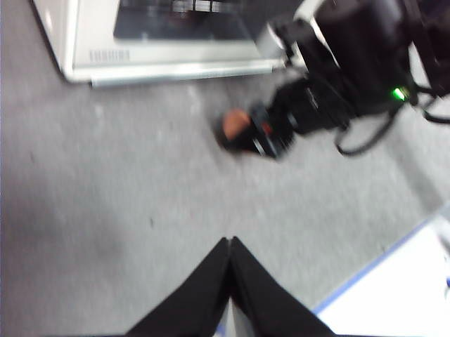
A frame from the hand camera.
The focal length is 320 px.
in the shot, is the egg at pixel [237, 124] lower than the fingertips no
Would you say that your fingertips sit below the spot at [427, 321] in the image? no
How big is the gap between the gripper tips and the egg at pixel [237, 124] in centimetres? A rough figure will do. 27cm
